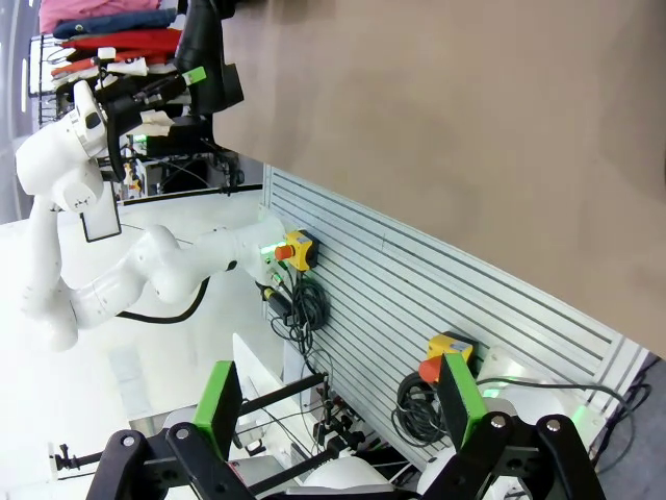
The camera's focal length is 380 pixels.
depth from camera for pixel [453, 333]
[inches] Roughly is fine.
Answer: Depth: 26 in.
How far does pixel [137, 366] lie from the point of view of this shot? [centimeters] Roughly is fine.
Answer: Maybe 126 cm.
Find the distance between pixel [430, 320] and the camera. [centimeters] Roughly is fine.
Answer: Maybe 70 cm.
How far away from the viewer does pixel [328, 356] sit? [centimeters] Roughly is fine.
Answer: The camera is 103 cm from pixel [328, 356].
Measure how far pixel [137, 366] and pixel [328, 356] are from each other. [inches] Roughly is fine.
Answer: About 30 in.
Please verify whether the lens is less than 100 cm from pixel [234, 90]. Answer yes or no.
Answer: yes
